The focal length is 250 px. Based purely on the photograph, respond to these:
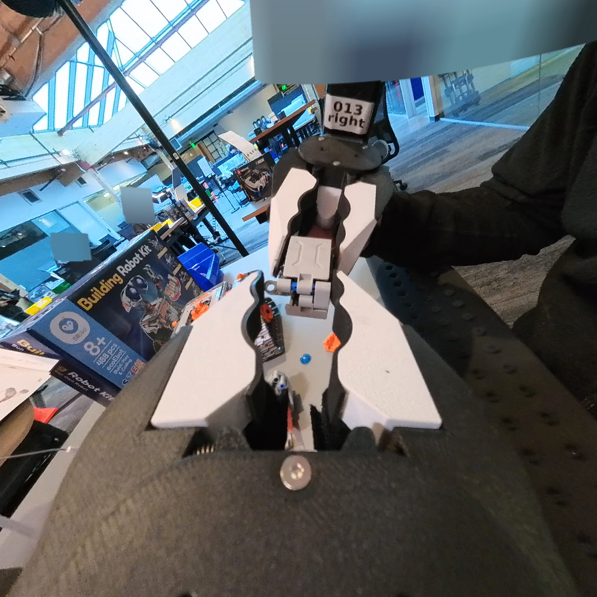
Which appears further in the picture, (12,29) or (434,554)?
(12,29)

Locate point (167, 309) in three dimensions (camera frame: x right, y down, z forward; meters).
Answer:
(-0.266, 0.023, 0.509)

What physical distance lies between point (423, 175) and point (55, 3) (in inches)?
103.87

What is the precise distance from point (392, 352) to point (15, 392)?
39.7 cm

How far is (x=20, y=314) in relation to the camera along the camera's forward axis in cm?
355.6

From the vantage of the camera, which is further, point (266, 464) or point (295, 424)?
point (295, 424)

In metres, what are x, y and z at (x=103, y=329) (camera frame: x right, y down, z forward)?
(-0.295, 0.047, 0.379)

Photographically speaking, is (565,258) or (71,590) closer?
(71,590)

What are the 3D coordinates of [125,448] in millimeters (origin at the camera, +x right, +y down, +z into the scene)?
(-39, 34, 57)

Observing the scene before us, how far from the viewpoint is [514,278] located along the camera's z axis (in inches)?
45.70

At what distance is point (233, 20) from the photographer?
15.963 ft

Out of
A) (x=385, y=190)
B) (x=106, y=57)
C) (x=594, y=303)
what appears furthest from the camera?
(x=106, y=57)

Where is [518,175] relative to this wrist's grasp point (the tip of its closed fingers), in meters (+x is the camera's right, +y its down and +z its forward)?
(0.247, -0.123, 0.129)

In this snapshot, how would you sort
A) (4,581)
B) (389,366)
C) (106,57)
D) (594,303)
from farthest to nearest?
(106,57) > (4,581) > (594,303) > (389,366)

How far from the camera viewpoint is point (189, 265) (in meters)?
0.830

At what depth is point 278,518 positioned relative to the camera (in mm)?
43

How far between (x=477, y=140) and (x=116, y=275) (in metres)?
3.235

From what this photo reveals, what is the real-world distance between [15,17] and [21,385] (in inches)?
201.15

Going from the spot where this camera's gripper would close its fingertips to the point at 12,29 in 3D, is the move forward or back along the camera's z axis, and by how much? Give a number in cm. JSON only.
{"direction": "forward", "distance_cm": 277.2}

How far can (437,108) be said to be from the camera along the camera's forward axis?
3439 mm

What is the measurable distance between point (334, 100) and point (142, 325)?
440mm

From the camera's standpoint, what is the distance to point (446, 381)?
2.83 inches

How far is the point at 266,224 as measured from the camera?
3.675 meters

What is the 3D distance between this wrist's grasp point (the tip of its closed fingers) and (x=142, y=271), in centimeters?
44.9

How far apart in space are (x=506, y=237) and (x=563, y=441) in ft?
0.753

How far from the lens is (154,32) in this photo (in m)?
4.730

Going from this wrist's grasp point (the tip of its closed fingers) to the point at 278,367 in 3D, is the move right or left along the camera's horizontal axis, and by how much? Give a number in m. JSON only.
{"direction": "left", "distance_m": 0.030}
